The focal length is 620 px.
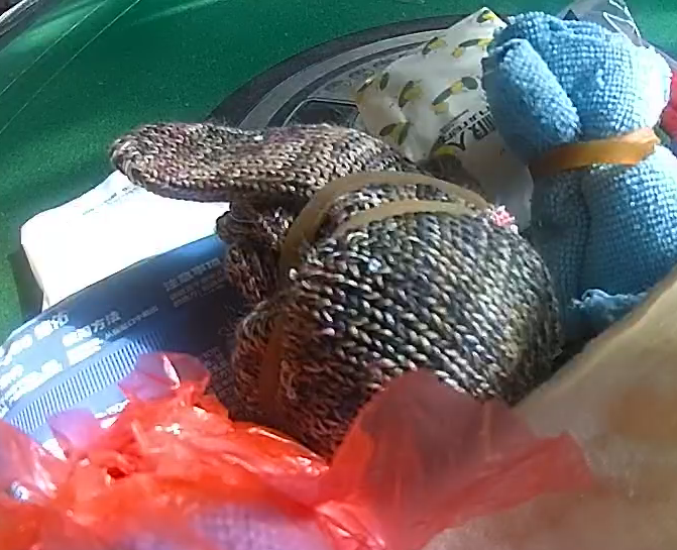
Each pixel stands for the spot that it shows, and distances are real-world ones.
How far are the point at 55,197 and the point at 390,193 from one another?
0.587ft

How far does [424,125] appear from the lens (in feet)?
0.524

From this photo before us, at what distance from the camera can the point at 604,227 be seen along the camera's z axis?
0.110m

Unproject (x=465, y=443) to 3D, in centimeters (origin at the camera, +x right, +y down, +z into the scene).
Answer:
(1.5, 1.9, 6.9)

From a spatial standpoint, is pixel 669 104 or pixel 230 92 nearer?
pixel 669 104

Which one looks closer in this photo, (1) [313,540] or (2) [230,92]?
(1) [313,540]

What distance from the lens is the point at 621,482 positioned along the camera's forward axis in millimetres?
64

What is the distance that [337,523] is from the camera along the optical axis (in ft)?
0.223

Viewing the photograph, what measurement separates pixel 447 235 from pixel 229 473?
0.044m

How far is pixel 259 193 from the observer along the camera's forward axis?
0.364ft

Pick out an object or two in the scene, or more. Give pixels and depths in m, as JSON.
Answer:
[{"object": "brown knitted roll", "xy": [390, 288], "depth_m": 0.081}, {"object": "blue knitted roll", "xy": [601, 178], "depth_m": 0.109}]

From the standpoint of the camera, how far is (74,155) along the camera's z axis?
252 millimetres

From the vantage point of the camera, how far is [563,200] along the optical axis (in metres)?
0.115

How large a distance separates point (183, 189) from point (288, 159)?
0.021 m

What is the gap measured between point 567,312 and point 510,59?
0.048 metres

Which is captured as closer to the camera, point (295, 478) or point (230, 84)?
point (295, 478)

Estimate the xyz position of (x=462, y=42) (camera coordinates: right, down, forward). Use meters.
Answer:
(0.032, -0.068, 0.170)

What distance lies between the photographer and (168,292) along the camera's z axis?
138mm
